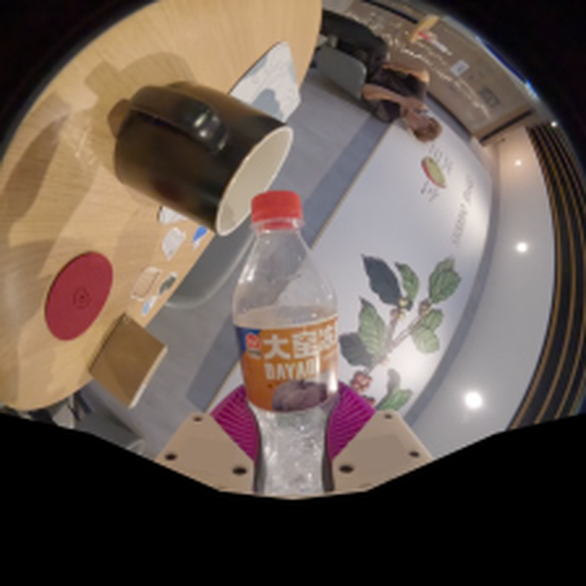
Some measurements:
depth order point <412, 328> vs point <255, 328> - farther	Point <412, 328>
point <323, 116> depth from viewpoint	1.2 m
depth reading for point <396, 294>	1.2 m
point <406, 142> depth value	1.2 m
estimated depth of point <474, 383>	1.3 m
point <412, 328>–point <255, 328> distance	1.4 m
